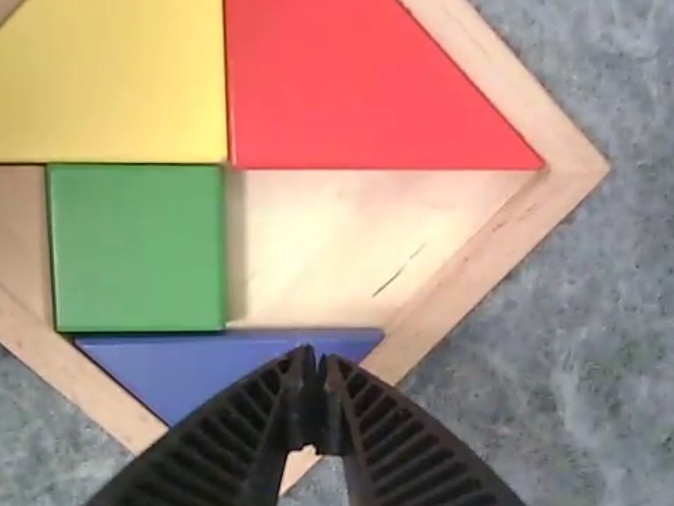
the dark blue triangle located at (223, 360) → the spot at (530, 501) length (mm): 86
point-to-point distance the spot at (473, 223)–the spot at (341, 254) (mm): 32
the spot at (358, 325) depth from viewpoint (mm): 151
depth order the spot at (530, 501) vs the spot at (190, 50) - farther: spot at (530, 501)
Distance (the spot at (190, 50), the spot at (98, 77)) (mm): 19
farther target (the spot at (138, 481), the spot at (473, 223)): spot at (473, 223)
camera depth of the dark blue triangle located at (223, 360) (mm): 145
the spot at (341, 254) depth (from camera) (mm): 148
